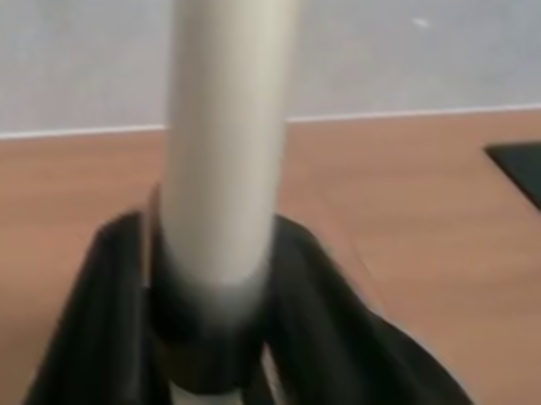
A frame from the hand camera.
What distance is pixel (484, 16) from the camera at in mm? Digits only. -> 697
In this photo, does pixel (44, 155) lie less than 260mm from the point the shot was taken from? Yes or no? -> No.
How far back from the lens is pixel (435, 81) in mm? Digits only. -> 734
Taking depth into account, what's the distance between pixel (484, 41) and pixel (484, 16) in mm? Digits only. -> 29
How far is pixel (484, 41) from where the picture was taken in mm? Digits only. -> 717
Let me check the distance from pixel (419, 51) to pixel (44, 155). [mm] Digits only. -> 401
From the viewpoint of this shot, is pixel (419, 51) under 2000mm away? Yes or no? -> Yes.
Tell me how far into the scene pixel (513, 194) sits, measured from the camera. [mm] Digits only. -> 663
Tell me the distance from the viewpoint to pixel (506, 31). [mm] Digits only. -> 718
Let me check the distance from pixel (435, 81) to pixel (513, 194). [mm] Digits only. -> 154
